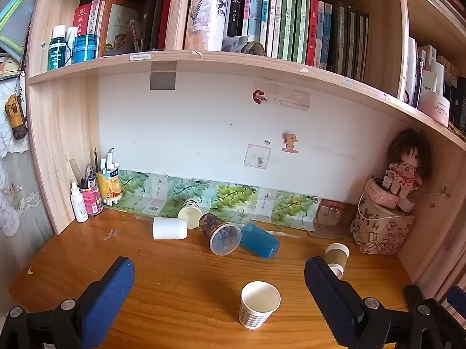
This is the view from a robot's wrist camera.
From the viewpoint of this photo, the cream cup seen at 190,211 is 618 mm away.
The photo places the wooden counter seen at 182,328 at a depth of 358 mm.
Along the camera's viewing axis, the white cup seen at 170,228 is 560 mm out.
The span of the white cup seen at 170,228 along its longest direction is 92 mm.
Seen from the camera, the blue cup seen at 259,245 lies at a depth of 541 mm.
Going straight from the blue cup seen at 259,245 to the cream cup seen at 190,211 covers 221 mm.
